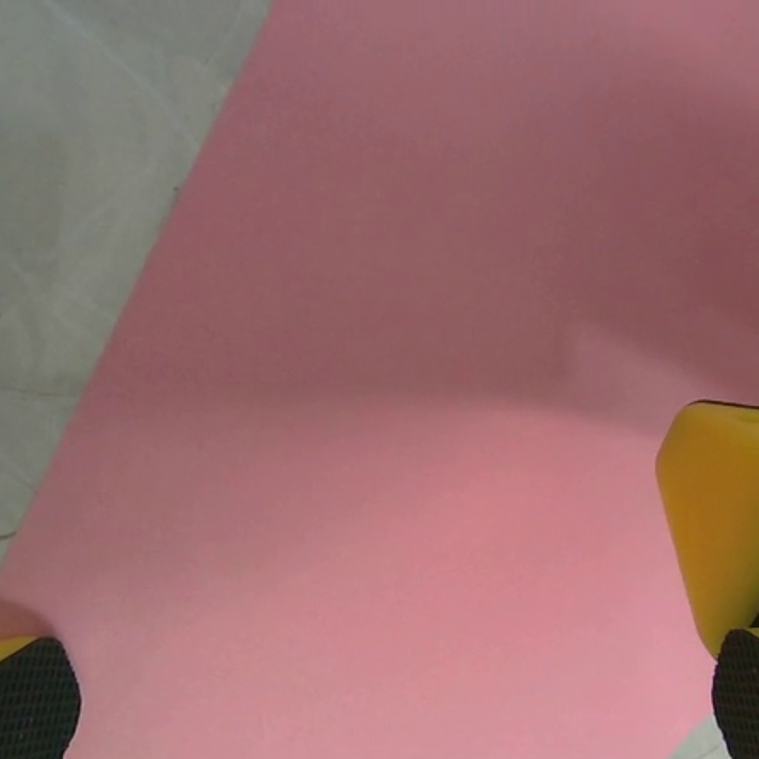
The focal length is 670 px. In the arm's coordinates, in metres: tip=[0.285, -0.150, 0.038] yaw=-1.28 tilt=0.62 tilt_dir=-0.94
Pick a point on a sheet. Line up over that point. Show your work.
Sheet: at (493, 427)
Where the gripper would land: (306, 593)
Offset right in the picture ≈ 0.039 m
Offset up in the picture ≈ 0.023 m
Picture right, in the arm's axes = (cos(yaw), sin(yaw)) = (cos(-1.28), sin(-1.28)) = (0.287, -0.958)
Picture up, in the arm's axes = (-sin(yaw), cos(yaw)) = (0.958, 0.287)
Move = offset right × picture right + offset up × picture up = 0.039 × (0.287, -0.958) + 0.023 × (0.958, 0.287) = (0.033, -0.031) m
Goal = tip + move = (0.285, -0.150) + (0.033, -0.031) = (0.318, -0.181) m
Distance to move = √(0.033² + (-0.031)²) = 0.045 m
Lined up before moving (within 0.02 m)? 0.045 ≥ 0.02, so no
